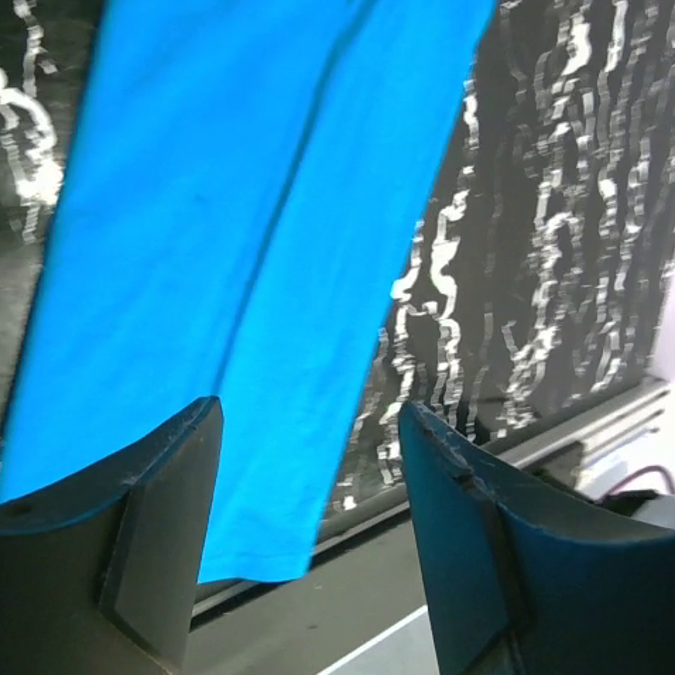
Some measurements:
The blue cloth near [256, 156] lies roughly 19.7 centimeters from the fingertips.
